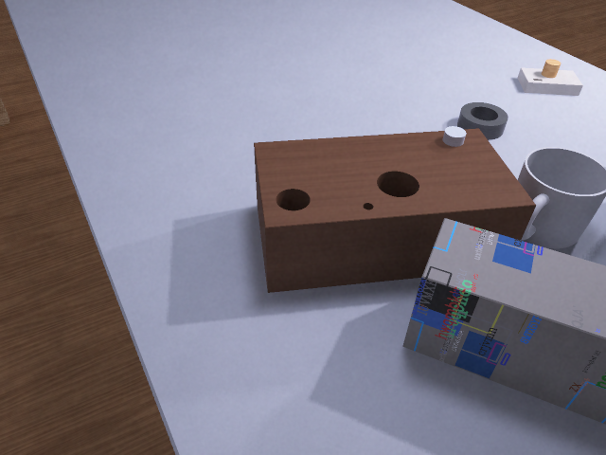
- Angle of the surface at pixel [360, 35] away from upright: 90 deg
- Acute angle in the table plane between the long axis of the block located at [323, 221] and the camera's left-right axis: 8 deg
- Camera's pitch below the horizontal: 43 deg
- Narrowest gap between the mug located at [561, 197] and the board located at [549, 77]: 0.24 metres
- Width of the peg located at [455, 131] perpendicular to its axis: 0.02 metres
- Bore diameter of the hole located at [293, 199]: 0.03 metres
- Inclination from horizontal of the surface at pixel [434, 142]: 0 deg
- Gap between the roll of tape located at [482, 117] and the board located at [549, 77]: 0.10 metres
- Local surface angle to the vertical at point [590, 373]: 0 deg
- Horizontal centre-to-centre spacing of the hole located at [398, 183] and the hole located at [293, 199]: 0.09 metres
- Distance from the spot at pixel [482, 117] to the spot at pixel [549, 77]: 0.14 metres
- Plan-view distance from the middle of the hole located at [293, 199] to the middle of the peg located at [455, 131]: 0.17 metres
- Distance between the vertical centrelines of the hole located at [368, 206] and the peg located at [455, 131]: 0.13 metres
